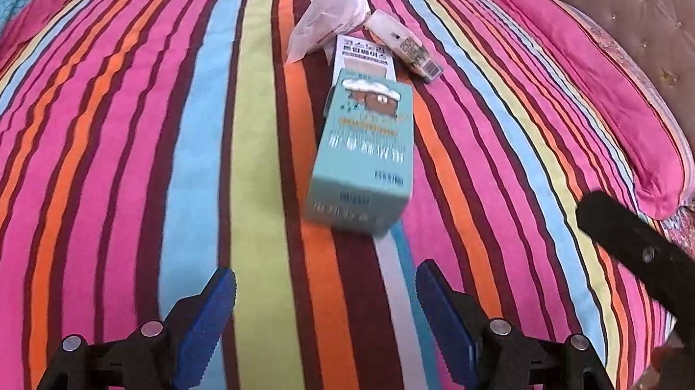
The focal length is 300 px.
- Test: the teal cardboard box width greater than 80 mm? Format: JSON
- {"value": false}
